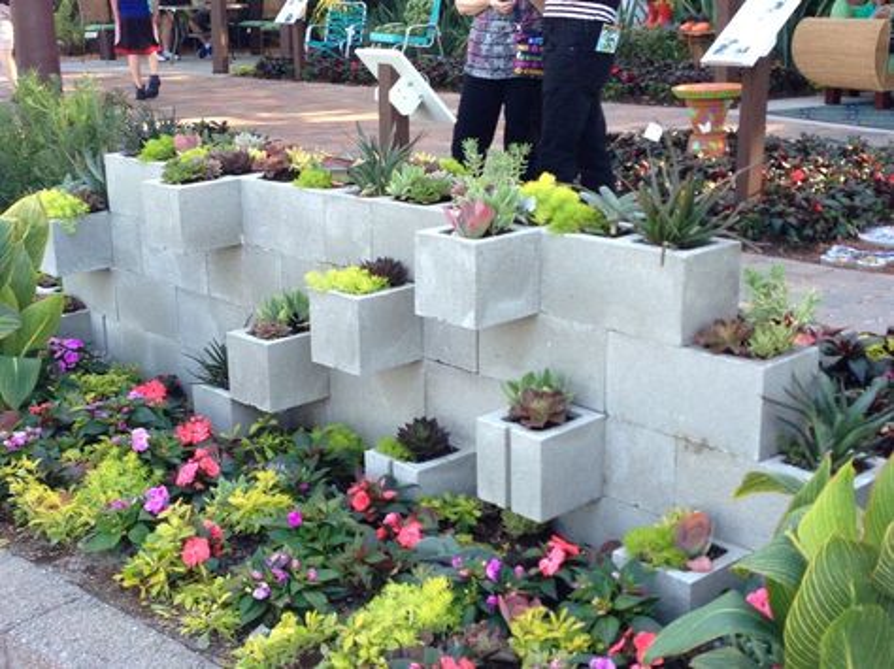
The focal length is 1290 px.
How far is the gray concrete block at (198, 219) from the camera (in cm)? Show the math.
Opposite edges: (141, 214), (243, 214)
Actual size ~ 36.3 cm
Size in the image = 243 - 141 = 102 px
Depth = focal length * actual size / size in the image = 1290 * 36.3 / 102 = 459.1 cm
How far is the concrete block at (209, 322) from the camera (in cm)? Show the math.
Opposite edges: (177, 309), (250, 309)
Actual size ~ 28.6 cm
Size in the image = 250 - 177 = 73 px
Depth = focal length * actual size / size in the image = 1290 * 28.6 / 73 = 505.4 cm
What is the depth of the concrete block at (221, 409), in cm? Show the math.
Opposite edges: (191, 386), (249, 426)
Actual size ~ 25.0 cm
Size in the image = sqrt((249 - 191)**2 + (426 - 386)**2) = 70 px
Depth = focal length * actual size / size in the image = 1290 * 25.0 / 70 = 460.7 cm
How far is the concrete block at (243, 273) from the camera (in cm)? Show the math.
Opposite edges: (207, 276), (278, 276)
Actual size ~ 26.3 cm
Size in the image = 278 - 207 = 71 px
Depth = focal length * actual size / size in the image = 1290 * 26.3 / 71 = 477.8 cm
